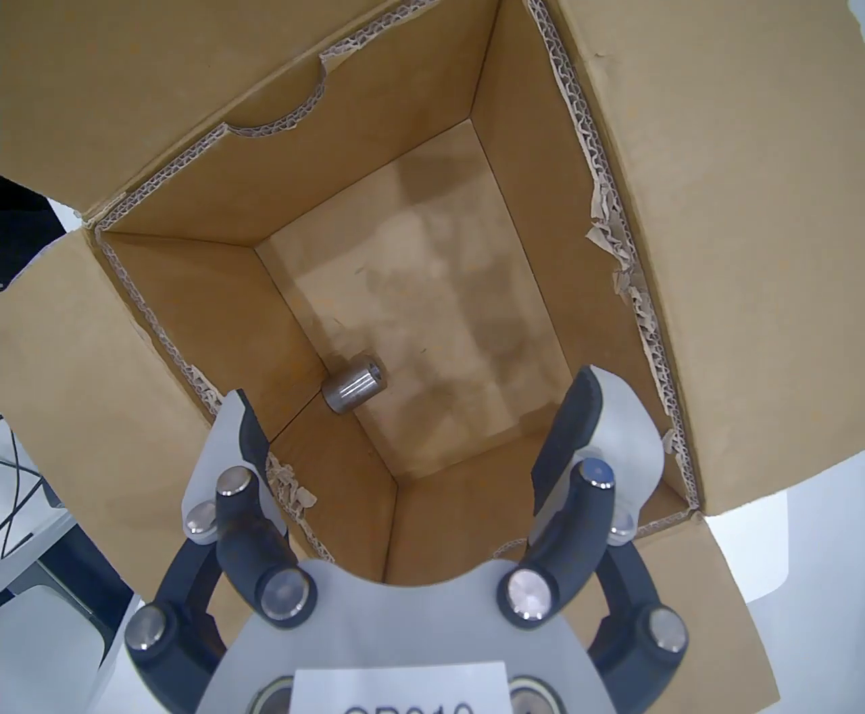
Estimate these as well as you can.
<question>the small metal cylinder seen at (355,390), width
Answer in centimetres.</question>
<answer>3.6cm</answer>
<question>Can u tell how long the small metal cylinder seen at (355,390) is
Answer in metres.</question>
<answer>0.064m</answer>
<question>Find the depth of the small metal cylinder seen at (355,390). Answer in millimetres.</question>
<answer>301mm</answer>
